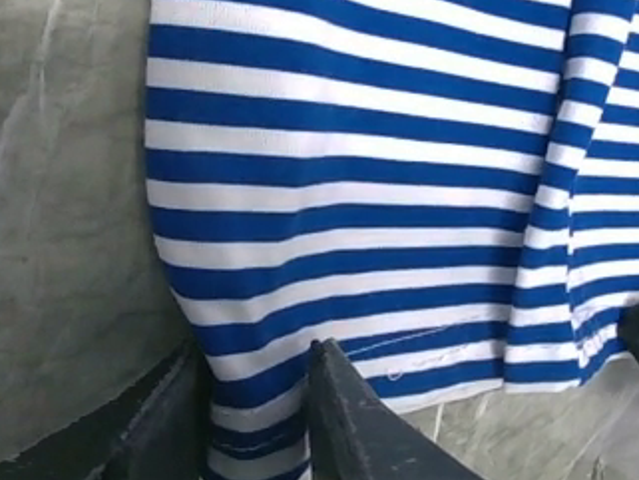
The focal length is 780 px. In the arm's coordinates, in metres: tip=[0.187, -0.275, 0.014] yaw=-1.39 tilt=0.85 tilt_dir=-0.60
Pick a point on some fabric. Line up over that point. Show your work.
Fabric: at (450, 2)
Going straight down, the gripper lands at: (250, 354)
Error right in the picture ≈ 0.052 m
Error up in the picture ≈ 0.065 m
Picture right, in the arm's axes = (cos(yaw), sin(yaw)) = (cos(-1.39), sin(-1.39)) = (0.180, -0.984)
Picture up, in the arm's axes = (-sin(yaw), cos(yaw)) = (0.984, 0.180)
Move = error right * picture right + error up * picture up = 0.052 * (0.180, -0.984) + 0.065 * (0.984, 0.180) = (0.073, -0.039) m
Goal = tip + move = (0.187, -0.275) + (0.073, -0.039) = (0.260, -0.314) m
Length of the move = sqrt(0.073^2 + (-0.039)^2) = 0.083 m
Lined up before the move (within 0.02 m)? 0.083 >= 0.02, so no
